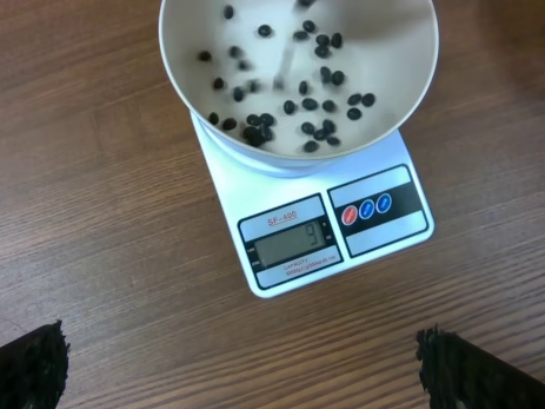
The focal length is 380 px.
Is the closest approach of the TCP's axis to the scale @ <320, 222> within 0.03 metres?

no

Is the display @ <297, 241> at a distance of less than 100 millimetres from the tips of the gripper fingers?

no

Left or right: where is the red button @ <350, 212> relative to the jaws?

right

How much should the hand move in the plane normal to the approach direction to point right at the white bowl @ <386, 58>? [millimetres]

94 millimetres to the right / 53 millimetres up

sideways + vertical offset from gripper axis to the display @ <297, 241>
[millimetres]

33 millimetres to the right / 74 millimetres down

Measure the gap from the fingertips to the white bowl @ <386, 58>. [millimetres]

about 241 millimetres

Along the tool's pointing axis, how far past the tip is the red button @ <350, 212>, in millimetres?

about 193 millimetres

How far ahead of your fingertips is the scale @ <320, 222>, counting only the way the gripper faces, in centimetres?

about 18.8 centimetres

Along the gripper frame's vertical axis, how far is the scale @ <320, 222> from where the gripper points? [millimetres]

62 millimetres down

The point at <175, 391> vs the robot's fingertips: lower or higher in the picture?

lower

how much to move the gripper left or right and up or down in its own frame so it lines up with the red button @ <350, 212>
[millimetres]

74 millimetres to the right / 56 millimetres down

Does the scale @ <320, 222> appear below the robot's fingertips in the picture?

no

